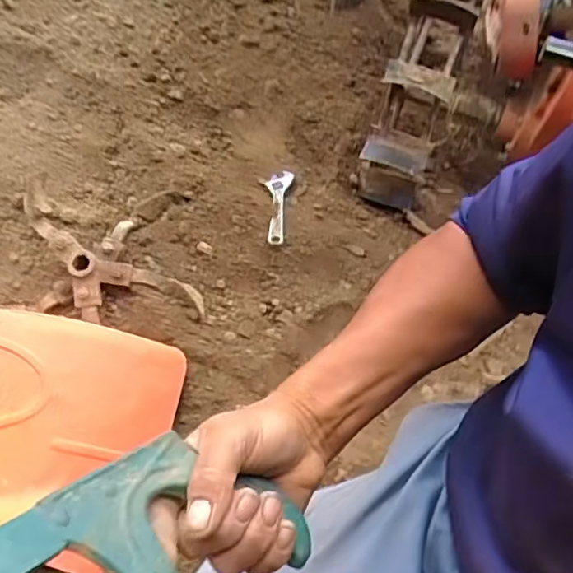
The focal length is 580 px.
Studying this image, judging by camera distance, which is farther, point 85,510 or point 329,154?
point 329,154

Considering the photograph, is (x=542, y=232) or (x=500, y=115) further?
(x=500, y=115)

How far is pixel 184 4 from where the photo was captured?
129.0 cm

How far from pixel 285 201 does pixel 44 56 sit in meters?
0.657

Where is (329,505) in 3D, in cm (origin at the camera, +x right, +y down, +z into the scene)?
(4.6, 23.4, 61.8)

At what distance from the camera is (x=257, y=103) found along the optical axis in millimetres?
1122

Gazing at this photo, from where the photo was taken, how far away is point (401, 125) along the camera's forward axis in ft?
3.781

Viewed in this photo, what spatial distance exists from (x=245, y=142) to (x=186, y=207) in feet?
0.643

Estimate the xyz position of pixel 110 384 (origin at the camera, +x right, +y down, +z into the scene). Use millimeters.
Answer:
(-229, 128, 756)

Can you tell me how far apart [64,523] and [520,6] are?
88.9 centimetres

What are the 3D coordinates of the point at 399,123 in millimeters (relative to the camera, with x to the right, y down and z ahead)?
(223, -322, 1144)

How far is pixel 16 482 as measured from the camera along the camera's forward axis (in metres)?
0.677

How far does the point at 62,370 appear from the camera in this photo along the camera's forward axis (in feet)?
2.405

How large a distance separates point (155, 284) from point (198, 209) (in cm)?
14.7

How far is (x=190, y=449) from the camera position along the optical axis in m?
0.354

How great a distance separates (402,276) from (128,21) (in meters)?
1.089

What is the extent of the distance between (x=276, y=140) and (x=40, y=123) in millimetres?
475

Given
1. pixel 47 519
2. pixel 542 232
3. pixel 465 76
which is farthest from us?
pixel 465 76

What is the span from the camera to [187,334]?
0.862 metres

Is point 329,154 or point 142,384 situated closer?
point 142,384

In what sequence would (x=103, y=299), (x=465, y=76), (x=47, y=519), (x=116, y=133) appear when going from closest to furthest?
(x=47, y=519), (x=103, y=299), (x=116, y=133), (x=465, y=76)

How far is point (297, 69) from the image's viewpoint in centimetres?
111.3

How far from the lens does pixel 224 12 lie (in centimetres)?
125.7
